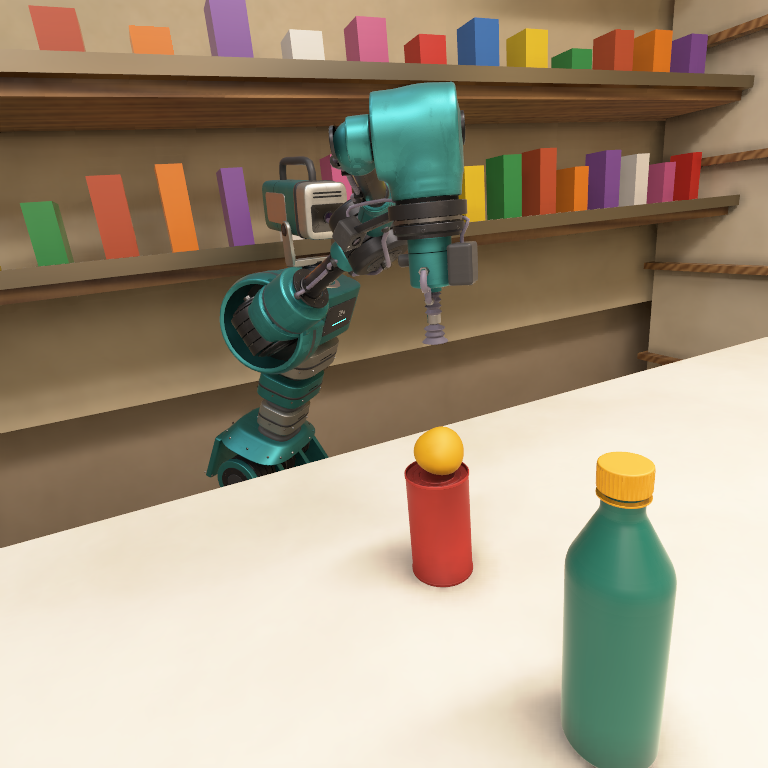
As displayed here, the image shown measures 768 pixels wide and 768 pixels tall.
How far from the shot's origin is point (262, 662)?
0.457 meters

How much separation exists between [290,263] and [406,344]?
1037 mm

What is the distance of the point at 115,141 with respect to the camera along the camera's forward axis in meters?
1.446

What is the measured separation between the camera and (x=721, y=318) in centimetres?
217.4

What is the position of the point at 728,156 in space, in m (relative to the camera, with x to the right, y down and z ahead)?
(1.357, -0.896, 1.969)

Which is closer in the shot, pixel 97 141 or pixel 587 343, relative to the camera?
pixel 97 141

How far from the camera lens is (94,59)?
1.059 metres

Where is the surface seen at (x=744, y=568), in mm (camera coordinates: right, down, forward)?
(371, 190, 515)

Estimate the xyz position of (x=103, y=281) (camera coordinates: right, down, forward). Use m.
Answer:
(-0.674, -0.246, 1.201)

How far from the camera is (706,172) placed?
6.907ft

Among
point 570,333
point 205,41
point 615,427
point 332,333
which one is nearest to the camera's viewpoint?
point 615,427

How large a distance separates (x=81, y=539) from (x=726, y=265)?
240.6 centimetres

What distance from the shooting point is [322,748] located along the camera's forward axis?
0.377 metres

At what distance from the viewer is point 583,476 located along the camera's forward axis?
0.716m

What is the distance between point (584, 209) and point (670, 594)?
1852mm

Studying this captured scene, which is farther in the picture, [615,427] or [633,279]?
[633,279]

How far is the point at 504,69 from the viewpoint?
145.2 cm

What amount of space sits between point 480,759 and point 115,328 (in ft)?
5.164

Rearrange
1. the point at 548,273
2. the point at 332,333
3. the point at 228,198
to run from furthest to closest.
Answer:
the point at 548,273
the point at 228,198
the point at 332,333

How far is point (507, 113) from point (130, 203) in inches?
50.61

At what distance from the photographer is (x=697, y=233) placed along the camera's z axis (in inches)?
86.32

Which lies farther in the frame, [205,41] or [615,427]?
[205,41]

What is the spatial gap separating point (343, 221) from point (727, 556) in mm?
534
